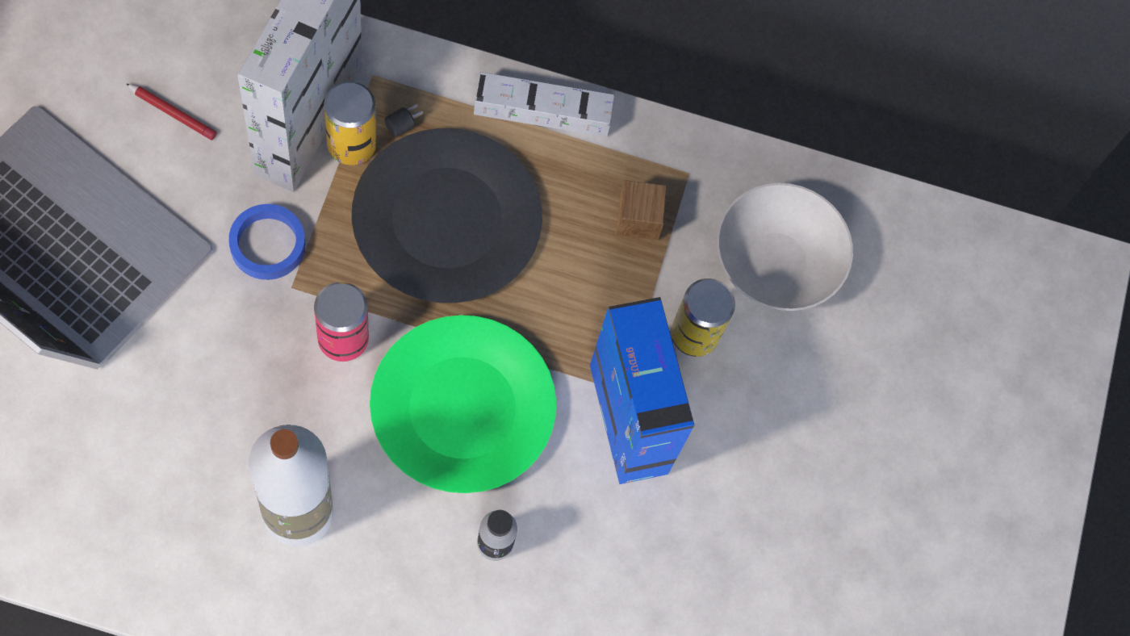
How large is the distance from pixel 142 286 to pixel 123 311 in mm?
41

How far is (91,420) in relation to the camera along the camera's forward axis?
2.281 meters

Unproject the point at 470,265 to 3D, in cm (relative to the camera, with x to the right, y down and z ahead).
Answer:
(-12.4, -7.0, 239.2)

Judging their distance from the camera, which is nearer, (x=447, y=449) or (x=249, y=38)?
(x=447, y=449)

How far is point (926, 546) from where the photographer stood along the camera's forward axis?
2.321 m

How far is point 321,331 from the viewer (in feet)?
7.391

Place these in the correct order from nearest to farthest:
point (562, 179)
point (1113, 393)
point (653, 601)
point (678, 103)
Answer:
point (653, 601) → point (562, 179) → point (678, 103) → point (1113, 393)

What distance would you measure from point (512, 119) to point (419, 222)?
0.199 m

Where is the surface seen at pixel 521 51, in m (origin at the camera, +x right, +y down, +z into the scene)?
(-0.073, -0.449, 3.047)

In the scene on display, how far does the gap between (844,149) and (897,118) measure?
160mm

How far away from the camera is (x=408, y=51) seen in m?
2.500

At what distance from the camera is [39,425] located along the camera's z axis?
227.2 centimetres

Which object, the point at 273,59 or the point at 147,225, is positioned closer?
the point at 273,59

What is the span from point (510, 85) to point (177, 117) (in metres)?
0.448

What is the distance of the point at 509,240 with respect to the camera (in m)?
2.404

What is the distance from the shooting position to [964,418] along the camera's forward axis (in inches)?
93.94

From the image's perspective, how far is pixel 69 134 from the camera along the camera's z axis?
7.872 ft
